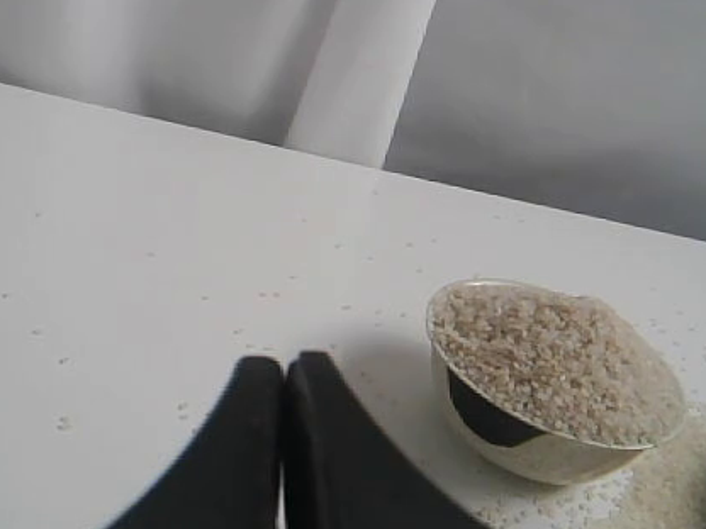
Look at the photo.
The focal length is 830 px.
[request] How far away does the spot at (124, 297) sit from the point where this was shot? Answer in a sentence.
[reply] The distance from the camera to the spot at (124, 297) is 45.5 cm.
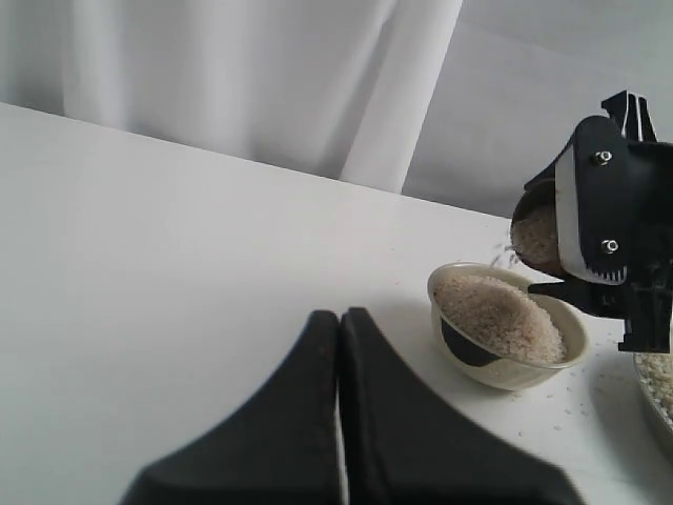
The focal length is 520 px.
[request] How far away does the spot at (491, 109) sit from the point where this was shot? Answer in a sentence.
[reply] The distance from the camera to the spot at (491, 109) is 67.9 cm.
